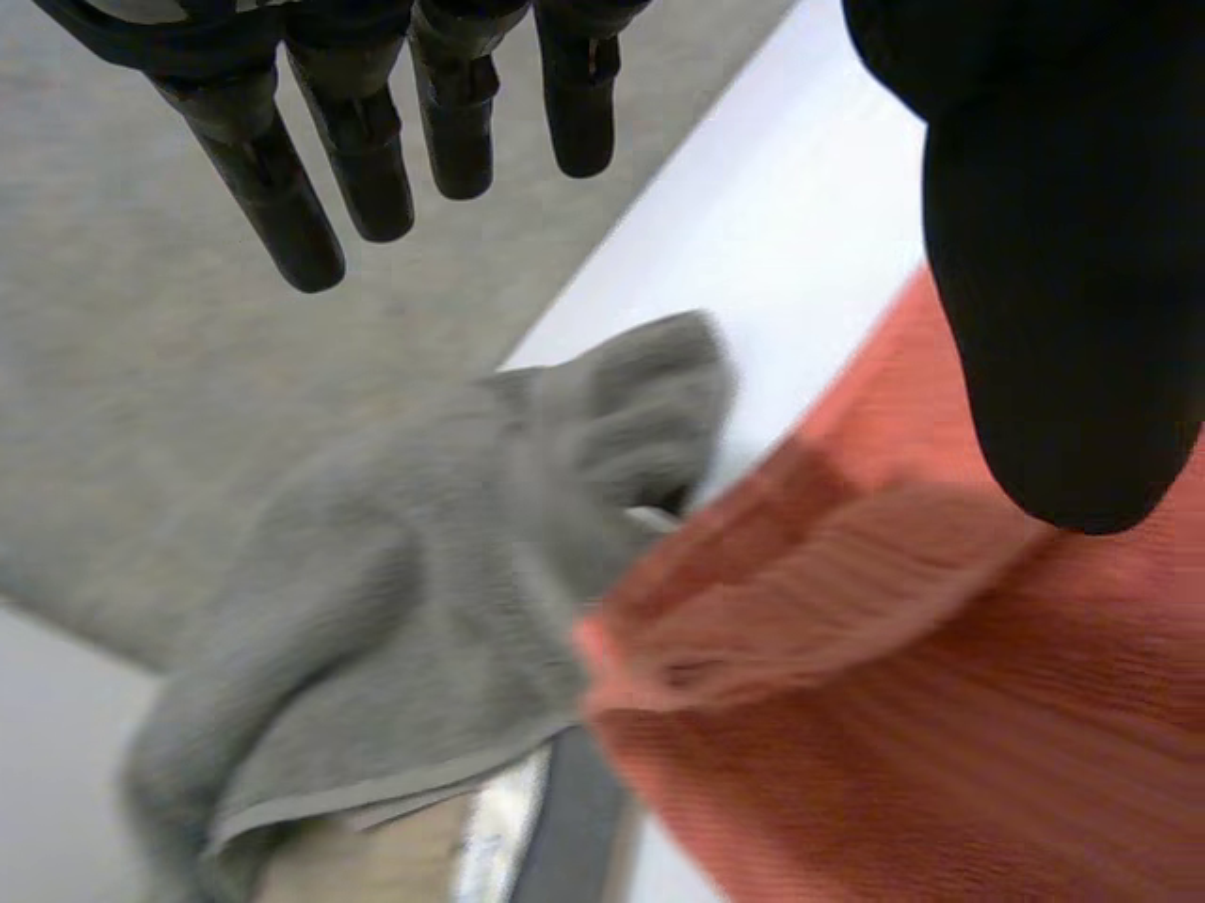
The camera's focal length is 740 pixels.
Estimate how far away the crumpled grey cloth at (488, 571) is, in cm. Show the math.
Real size ≈ 28.3 cm
Edges: (124, 774), (716, 445)
Size in the image = √((716 − 124)² + (774 − 445)²) = 677 px
Distance from the camera = focal length × real size ÷ size in the image = 740 × 28.3 ÷ 677 = 30.9 cm
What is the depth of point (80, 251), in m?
0.53
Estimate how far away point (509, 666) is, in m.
0.26
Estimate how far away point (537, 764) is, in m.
0.26
